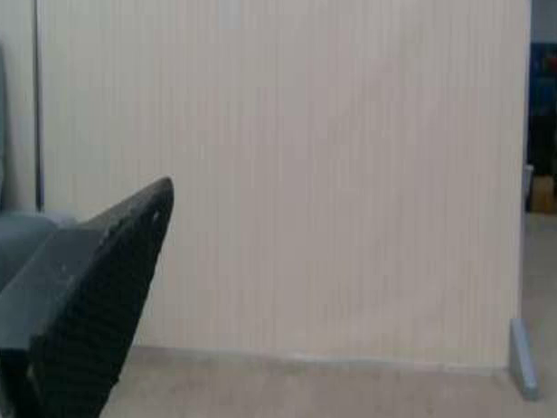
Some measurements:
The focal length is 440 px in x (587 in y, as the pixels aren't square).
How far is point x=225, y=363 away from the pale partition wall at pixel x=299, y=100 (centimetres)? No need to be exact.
57 centimetres.
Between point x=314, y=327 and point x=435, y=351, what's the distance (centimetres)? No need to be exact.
34 centimetres.
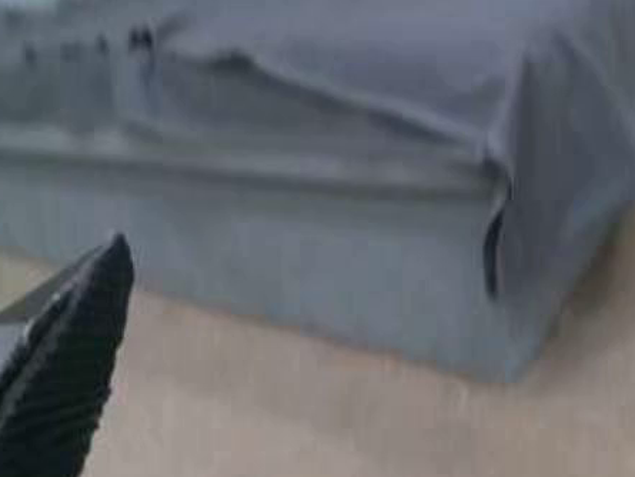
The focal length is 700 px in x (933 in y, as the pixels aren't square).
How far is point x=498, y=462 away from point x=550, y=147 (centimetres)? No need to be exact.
22 centimetres.
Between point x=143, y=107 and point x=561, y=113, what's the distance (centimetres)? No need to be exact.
46 centimetres.
